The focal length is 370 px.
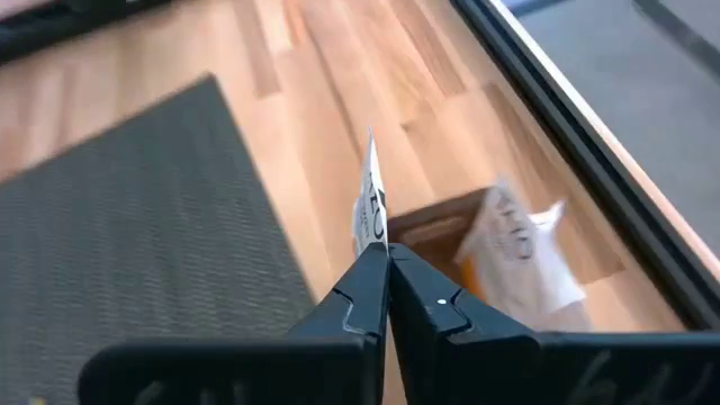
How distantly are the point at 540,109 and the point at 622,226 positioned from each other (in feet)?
0.34

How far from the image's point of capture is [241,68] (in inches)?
14.52

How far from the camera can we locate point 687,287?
8.08 inches

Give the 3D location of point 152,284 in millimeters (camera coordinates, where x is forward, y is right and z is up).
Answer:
(278, -157, -63)

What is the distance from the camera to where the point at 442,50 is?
0.33 meters

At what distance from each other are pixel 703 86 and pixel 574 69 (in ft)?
1.27

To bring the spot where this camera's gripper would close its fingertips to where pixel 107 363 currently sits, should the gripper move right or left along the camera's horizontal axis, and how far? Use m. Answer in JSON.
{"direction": "left", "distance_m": 0.034}

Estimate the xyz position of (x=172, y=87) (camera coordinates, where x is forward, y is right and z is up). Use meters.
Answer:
(0.374, -0.191, 0.118)

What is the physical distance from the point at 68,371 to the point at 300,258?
183mm

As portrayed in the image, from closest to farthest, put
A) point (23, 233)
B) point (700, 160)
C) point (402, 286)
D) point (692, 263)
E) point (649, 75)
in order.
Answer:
point (402, 286), point (692, 263), point (23, 233), point (700, 160), point (649, 75)

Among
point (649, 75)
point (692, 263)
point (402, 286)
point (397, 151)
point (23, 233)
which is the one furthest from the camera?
point (649, 75)

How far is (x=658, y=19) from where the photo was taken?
52.74 inches

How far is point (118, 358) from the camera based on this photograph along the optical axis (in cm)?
3.3

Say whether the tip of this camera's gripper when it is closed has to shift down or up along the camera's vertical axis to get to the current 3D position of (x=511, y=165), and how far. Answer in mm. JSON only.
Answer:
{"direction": "up", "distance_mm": 45}

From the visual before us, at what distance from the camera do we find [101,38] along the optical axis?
1.426ft

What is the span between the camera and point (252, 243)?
0.918 ft

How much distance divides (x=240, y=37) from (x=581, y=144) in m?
0.34

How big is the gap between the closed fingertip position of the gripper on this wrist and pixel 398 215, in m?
0.10

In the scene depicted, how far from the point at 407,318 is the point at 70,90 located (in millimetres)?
481

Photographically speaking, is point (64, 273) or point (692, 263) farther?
point (64, 273)

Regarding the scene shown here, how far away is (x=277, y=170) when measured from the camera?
306 mm

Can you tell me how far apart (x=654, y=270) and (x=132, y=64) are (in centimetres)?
50.6

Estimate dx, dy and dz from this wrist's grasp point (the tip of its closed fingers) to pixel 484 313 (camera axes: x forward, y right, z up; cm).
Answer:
(-4.3, 1.2, -0.2)

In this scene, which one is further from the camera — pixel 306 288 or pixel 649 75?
pixel 649 75

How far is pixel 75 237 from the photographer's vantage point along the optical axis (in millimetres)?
309

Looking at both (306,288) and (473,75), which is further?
(473,75)

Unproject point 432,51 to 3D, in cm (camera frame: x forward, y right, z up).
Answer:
(33.5, 6.8, 13.8)
